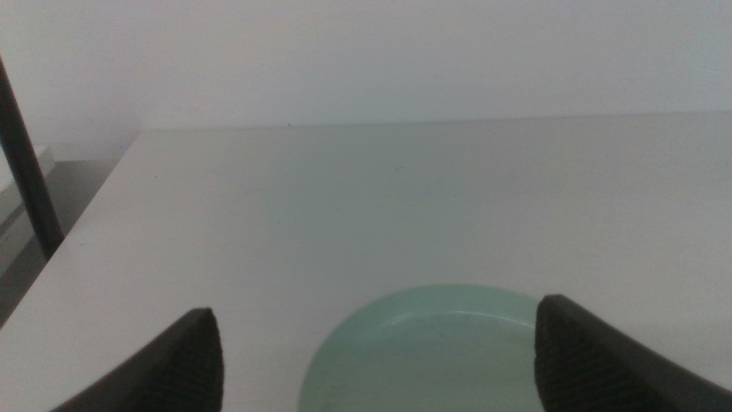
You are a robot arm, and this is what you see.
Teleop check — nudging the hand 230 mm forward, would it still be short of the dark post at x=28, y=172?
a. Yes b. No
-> a
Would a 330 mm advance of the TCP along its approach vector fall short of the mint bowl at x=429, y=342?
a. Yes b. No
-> b
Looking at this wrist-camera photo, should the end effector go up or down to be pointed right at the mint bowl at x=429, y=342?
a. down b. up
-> a
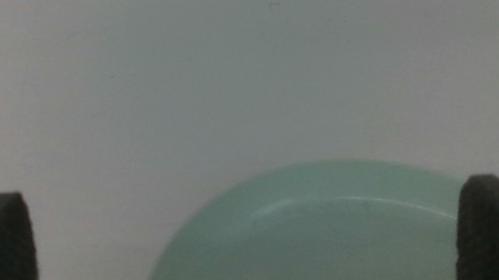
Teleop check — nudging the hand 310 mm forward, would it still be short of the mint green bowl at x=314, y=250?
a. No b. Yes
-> a
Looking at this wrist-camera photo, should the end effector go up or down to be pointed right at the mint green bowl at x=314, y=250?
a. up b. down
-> b
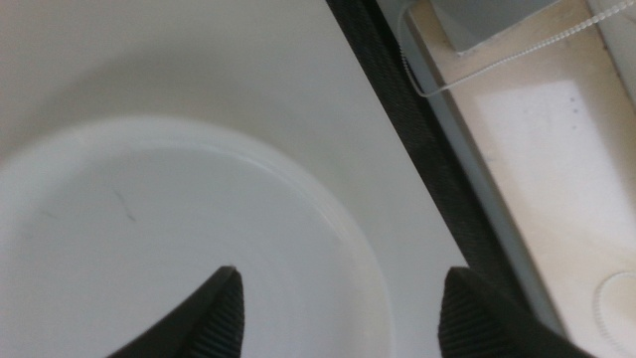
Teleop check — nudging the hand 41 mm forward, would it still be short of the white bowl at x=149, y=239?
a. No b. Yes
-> b
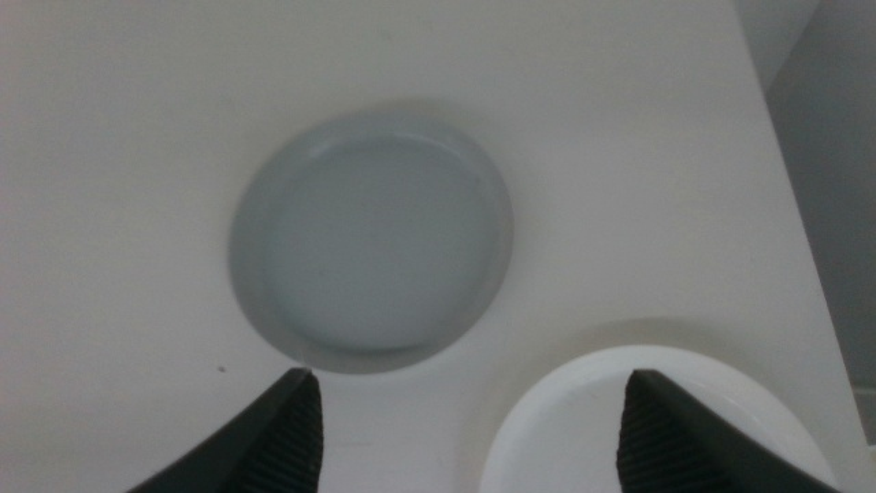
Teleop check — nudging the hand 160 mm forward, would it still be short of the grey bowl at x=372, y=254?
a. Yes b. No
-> a
